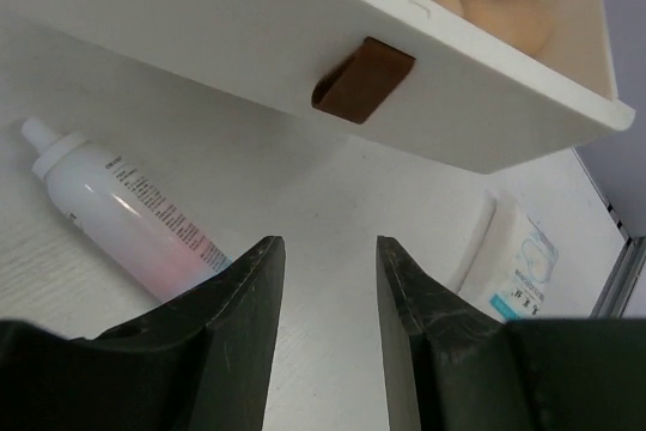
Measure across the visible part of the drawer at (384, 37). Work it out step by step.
True size ≈ 22.6 cm
Opposite edges: (75, 37), (607, 37)
Size in pixels = 607 − 75 = 532 px
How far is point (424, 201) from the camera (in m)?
0.45
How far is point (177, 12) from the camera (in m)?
0.14
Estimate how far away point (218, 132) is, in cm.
34.6
